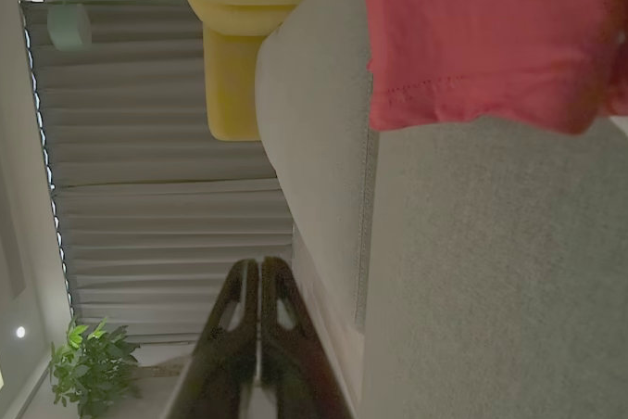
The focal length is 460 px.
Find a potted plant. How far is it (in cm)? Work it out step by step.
Location: (92, 362)
Edge pixels: (50, 379), (133, 375)
Span in the image = √((133 − 50)² + (379 − 375)²) = 83 px
True span ≈ 61.6 cm
Distance from the camera = focal length × true span / span in the image = 460 × 61.6 / 83 = 341.4 cm
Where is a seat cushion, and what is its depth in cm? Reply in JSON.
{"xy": [334, 140], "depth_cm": 63.6}
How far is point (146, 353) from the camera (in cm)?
421.4
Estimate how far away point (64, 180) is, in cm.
383.5
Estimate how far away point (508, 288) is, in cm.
19.1
